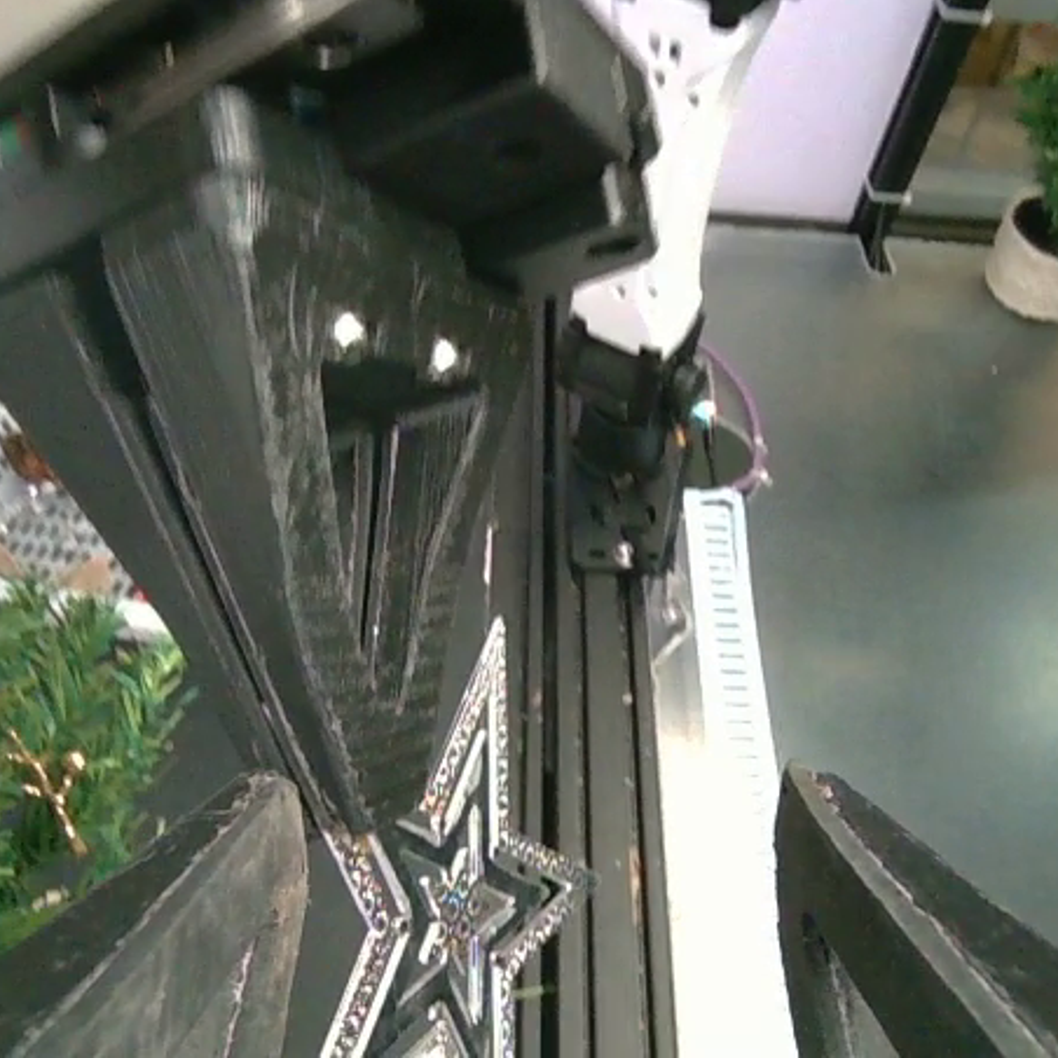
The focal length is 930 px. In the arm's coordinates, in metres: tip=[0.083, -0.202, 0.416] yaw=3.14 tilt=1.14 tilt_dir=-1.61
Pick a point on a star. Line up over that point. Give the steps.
Star: pixel (497, 892)
Spot straight below the gripper: (521, 967)
Gap right in the image ≈ -0.004 m
Gap up in the image ≈ 0.010 m
Image right, in the arm's axes = (cos(yaw), sin(yaw)) = (cos(3.14), sin(3.14)) = (-1.000, 0.002)
Image up, in the arm's axes = (-sin(yaw), cos(yaw)) = (-0.002, -1.000)
Move = gap right × image right + gap up × image up = -0.004 × (-1.000, 0.002) + 0.010 × (-0.002, -1.000) = (0.004, -0.010) m
New position = tip + move = (0.083, -0.202) + (0.004, -0.010) = (0.087, -0.212) m
Length of the move = √(0.004² + (-0.010)²) = 0.011 m
Lined up before the move (within 0.02 m)? 0.011 < 0.02, so yes
